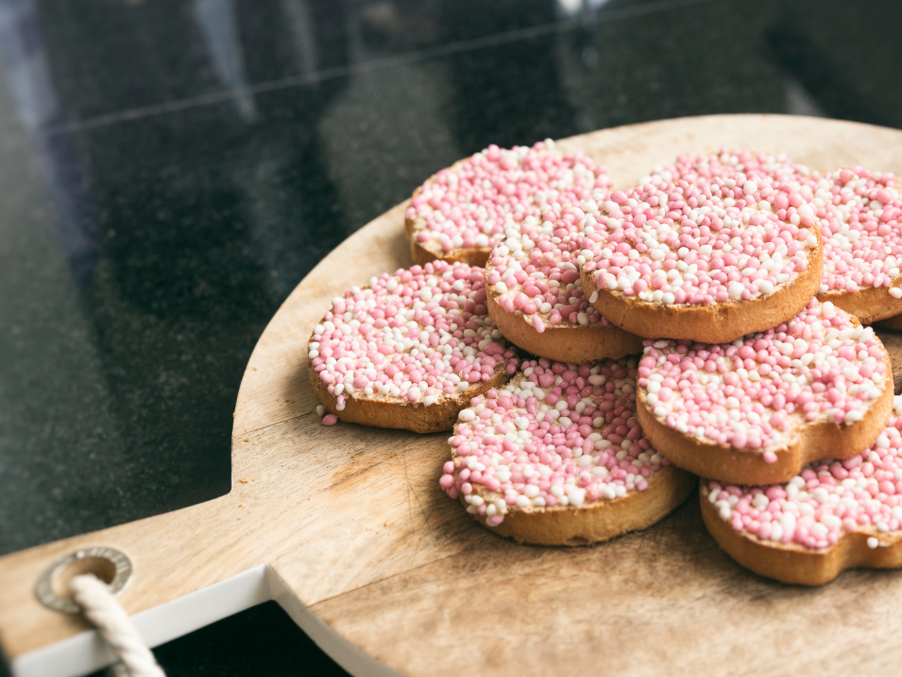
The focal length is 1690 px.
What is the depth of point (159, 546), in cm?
63.7
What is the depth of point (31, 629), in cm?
60.7
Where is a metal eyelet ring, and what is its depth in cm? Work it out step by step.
Pixel: (73, 560)
Endpoints: (37, 594), (127, 557)
Span in pixels = √((127 − 37)² + (594 − 557)²) = 97 px
Physical span ≈ 3.6 cm
Distance from the camera = focal length × physical span / span in pixels = 1690 × 3.6 / 97 = 62.7 cm
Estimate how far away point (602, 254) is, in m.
0.66
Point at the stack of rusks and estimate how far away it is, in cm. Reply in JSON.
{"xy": [723, 352], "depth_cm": 65.3}
